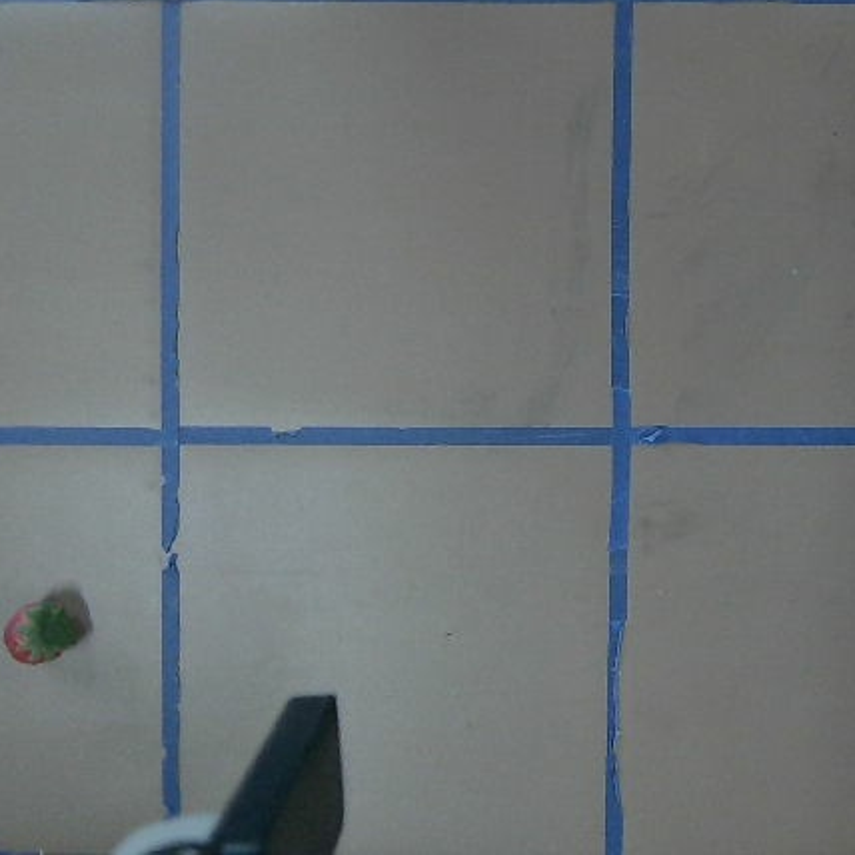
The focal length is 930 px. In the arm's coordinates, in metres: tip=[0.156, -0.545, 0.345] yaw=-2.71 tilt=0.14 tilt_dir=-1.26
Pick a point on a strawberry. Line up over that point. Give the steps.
Strawberry: at (44, 626)
Spot straight below the gripper: (566, 504)
Error right in the image ≈ -0.273 m
Error up in the image ≈ -0.055 m
Image right, in the arm's axes = (cos(yaw), sin(yaw)) = (cos(-2.71), sin(-2.71)) = (-0.908, -0.418)
Image up, in the arm's axes = (-sin(yaw), cos(yaw)) = (0.418, -0.908)
Move = error right × image right + error up × image up = -0.273 × (-0.908, -0.418) + (-0.055) × (0.418, -0.908) = (0.225, 0.164) m
Goal = tip + move = (0.156, -0.545) + (0.225, 0.164) = (0.381, -0.381) m
Length of the move = √(0.225² + 0.164²) = 0.278 m
Lined up to begin with (within 0.02 m)? 0.278 ≥ 0.02, so no
